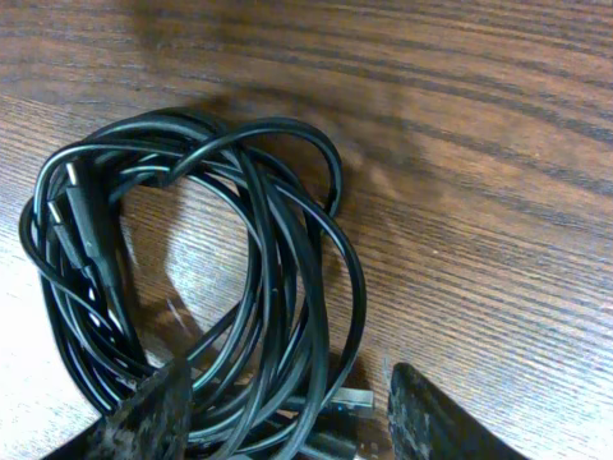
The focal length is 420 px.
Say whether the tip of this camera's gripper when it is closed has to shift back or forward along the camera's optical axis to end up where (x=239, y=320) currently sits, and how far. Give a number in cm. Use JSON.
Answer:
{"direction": "forward", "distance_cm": 2.0}

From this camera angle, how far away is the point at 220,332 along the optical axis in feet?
0.43

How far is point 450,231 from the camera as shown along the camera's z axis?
11.1 centimetres

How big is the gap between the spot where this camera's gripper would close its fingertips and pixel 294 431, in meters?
0.02

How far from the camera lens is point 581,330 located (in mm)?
106

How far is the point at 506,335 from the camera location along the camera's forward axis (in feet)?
0.37

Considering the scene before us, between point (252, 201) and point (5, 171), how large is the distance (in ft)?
0.38

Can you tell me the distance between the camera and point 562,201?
4.02 inches

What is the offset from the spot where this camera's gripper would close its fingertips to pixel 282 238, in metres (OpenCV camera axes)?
(-0.003, -0.032, 0.014)

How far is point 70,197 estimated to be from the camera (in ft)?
0.40

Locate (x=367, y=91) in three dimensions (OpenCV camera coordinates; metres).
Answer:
(0.016, -0.037, 0.111)

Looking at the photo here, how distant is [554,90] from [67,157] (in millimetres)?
131

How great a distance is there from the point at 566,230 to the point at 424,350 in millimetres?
48

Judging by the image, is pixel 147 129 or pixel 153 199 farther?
pixel 153 199

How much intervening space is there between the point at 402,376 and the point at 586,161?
67 millimetres

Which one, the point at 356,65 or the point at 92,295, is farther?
the point at 92,295

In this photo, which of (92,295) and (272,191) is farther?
(92,295)

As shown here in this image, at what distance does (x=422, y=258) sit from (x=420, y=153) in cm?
2.8

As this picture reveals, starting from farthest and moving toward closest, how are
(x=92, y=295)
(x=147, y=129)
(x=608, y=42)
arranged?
(x=92, y=295)
(x=147, y=129)
(x=608, y=42)

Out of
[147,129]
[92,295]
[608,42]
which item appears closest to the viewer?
[608,42]

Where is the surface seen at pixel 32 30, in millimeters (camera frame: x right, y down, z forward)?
(-96, -70, 140)

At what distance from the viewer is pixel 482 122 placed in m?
0.10

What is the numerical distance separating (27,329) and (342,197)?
144 mm

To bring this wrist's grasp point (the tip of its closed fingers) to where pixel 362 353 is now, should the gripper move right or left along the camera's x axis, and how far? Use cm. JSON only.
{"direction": "right", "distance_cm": 2.0}

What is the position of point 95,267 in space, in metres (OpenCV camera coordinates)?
(-0.070, 0.012, 0.134)

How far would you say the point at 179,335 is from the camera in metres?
0.14

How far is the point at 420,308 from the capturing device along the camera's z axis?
117 mm
